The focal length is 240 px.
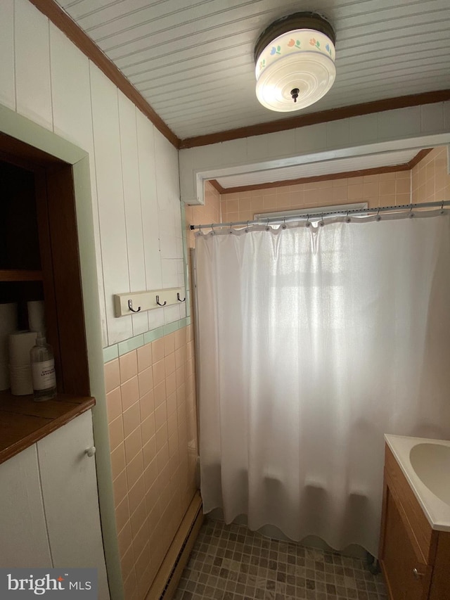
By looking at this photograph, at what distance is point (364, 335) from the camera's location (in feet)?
4.07

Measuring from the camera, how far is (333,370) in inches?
50.8

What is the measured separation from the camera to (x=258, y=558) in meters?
1.35

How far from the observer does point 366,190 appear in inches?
76.6

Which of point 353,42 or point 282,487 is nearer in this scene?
point 353,42

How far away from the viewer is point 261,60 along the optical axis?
2.53 ft

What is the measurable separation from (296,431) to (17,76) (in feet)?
5.78

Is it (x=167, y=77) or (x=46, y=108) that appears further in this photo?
(x=167, y=77)

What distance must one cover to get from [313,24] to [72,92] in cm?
77

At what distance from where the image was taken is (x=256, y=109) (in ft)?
3.79

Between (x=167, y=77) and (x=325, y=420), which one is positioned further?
(x=325, y=420)

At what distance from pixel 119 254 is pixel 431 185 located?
75.4 inches

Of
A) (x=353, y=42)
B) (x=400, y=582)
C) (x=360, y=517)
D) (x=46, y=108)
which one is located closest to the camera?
(x=46, y=108)

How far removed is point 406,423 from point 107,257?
1.59 m

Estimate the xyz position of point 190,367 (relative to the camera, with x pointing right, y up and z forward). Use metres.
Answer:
(-0.22, -0.44, 1.55)

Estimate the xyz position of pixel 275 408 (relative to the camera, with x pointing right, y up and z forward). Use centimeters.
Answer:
(29, -62, 138)

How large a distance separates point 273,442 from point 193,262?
118 centimetres

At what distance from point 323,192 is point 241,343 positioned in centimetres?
150

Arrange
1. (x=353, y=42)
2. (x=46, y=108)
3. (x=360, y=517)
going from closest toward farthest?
(x=46, y=108), (x=353, y=42), (x=360, y=517)

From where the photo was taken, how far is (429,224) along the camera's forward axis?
1.14 meters

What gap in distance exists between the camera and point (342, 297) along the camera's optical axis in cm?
126

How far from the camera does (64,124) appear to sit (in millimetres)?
725

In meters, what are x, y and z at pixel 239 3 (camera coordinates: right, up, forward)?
(0.04, 0.86, 0.70)
